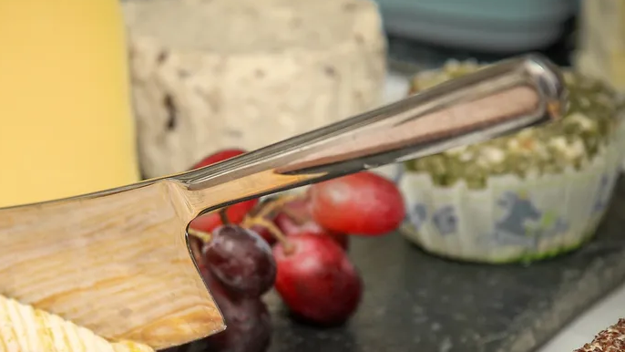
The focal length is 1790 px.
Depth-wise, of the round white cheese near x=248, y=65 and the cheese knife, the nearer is the cheese knife.
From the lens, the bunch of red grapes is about 48.4 centimeters away.
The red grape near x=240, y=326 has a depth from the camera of 47.2 centimeters.
